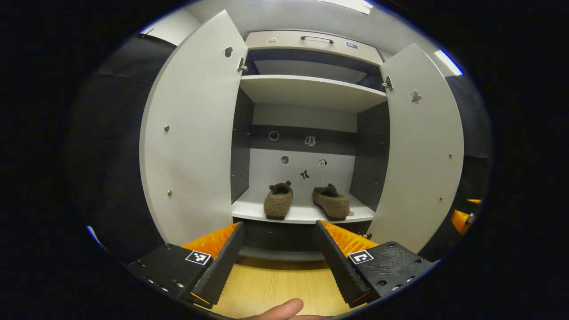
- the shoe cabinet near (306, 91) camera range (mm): 408
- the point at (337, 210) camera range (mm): 320
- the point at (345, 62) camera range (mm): 357
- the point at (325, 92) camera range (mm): 398
